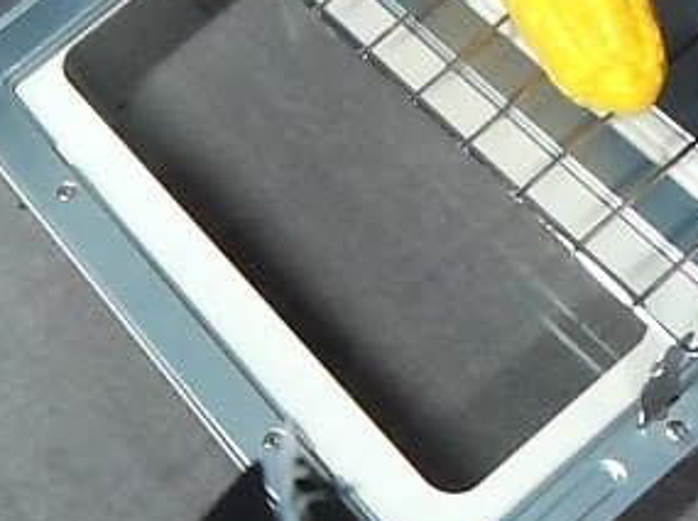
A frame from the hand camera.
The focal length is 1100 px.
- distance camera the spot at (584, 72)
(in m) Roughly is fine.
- It's 0.33 m away.
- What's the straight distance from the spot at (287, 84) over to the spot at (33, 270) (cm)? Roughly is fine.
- About 12 cm.
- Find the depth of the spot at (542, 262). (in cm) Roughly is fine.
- Somewhere near 40 cm.
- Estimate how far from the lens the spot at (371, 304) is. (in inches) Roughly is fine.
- Estimated at 16 in.
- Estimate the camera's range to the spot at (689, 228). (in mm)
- About 355 mm from the camera.
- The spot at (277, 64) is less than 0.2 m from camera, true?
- no
